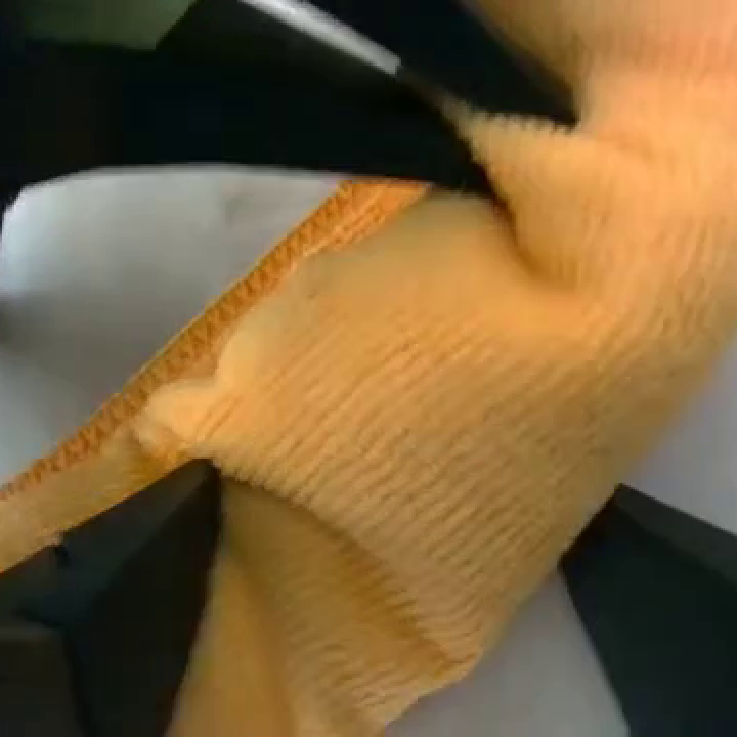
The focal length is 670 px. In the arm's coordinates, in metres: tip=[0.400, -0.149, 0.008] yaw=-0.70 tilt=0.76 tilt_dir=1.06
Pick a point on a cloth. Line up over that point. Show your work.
Cloth: at (422, 387)
Going straight down, the gripper lands at: (386, 490)
Offset right in the picture ≈ 0.008 m
Offset up in the picture ≈ 0.005 m
Picture right, in the arm's axes = (cos(yaw), sin(yaw)) = (cos(-0.70), sin(-0.70)) = (0.765, -0.644)
Picture up, in the arm's axes = (-sin(yaw), cos(yaw)) = (0.644, 0.765)
Move = offset right * picture right + offset up * picture up = 0.008 * (0.765, -0.644) + 0.005 * (0.644, 0.765) = (0.009, -0.001) m
Goal = tip + move = (0.400, -0.149) + (0.009, -0.001) = (0.409, -0.150) m
Length of the move = sqrt(0.009^2 + (-0.001)^2) = 0.009 m
Lined up to begin with (within 0.02 m)? 0.009 < 0.02, so yes
